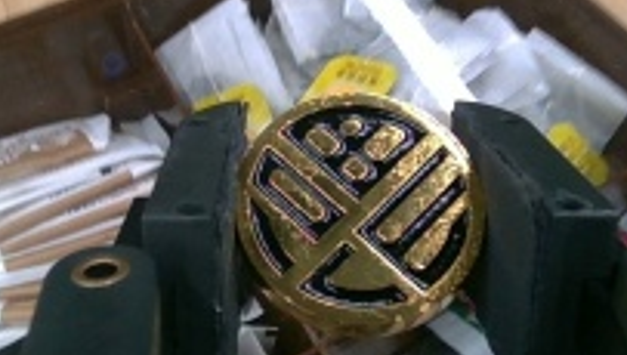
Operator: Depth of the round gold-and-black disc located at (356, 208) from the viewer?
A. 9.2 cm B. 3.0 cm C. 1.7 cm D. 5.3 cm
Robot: A.
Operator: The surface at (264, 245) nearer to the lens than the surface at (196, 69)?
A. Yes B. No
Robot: A.
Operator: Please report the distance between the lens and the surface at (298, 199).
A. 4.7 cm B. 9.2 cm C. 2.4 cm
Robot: B.
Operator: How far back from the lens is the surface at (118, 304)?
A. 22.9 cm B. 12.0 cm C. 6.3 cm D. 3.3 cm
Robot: C.
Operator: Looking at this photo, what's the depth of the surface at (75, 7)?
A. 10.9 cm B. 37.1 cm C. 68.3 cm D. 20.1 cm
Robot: D.
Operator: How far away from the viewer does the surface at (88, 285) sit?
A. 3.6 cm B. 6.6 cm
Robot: B.
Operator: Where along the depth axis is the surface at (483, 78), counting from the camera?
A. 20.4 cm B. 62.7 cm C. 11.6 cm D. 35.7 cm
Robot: A.
